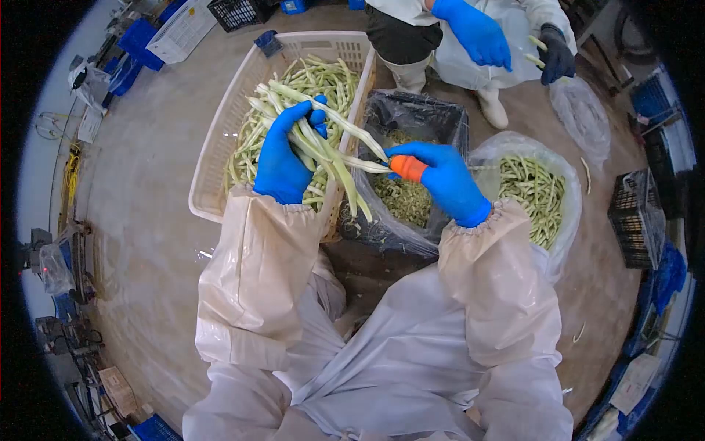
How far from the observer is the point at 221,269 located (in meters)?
0.225

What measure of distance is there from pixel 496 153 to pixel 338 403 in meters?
0.730

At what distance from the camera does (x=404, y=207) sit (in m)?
0.641

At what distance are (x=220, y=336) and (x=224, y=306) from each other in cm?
3.9

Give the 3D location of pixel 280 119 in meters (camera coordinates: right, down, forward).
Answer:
(-0.090, -0.118, 0.227)

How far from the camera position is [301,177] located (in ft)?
0.826

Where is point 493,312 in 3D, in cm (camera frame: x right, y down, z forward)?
(17.7, 11.7, 24.1)

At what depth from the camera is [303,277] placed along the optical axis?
0.307m

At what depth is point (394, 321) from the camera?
402 millimetres

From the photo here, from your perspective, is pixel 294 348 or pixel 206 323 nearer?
pixel 206 323

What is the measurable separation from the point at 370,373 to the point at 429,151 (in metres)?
0.364

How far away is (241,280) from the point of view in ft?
0.729

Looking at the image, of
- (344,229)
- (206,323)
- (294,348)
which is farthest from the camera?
(344,229)

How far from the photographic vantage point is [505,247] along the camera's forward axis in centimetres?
22.6

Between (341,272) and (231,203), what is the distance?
562 millimetres

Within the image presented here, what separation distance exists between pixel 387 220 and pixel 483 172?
370 millimetres

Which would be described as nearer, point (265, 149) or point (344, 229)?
point (265, 149)

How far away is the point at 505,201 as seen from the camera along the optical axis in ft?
0.788

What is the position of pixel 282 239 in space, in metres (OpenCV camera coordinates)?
(-0.089, 0.019, 0.252)

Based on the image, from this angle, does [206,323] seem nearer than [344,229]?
Yes

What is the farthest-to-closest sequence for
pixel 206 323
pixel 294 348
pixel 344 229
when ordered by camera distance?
pixel 344 229
pixel 294 348
pixel 206 323

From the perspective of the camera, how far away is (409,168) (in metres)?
0.252

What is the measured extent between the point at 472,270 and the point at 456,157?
0.487ft
